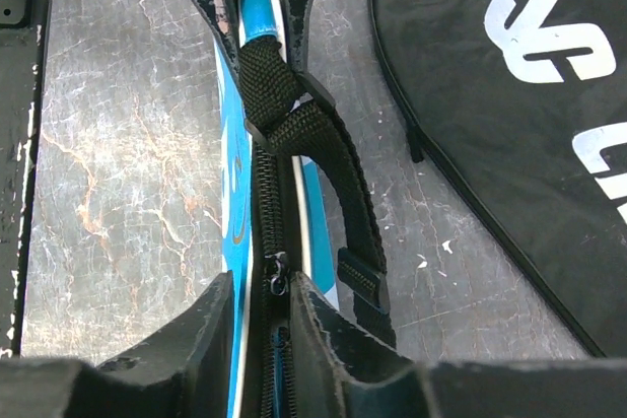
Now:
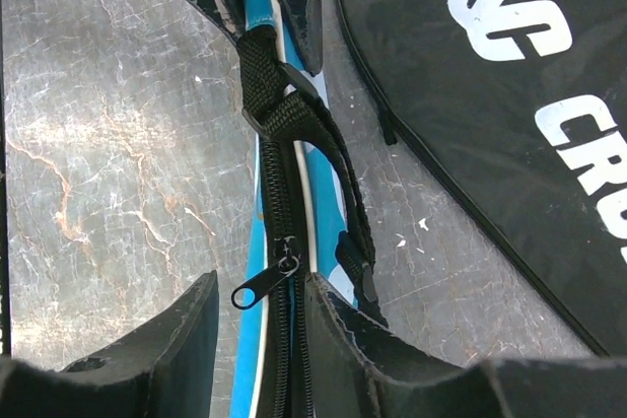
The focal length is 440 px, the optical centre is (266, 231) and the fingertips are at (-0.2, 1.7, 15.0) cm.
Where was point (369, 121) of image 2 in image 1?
[397, 137]
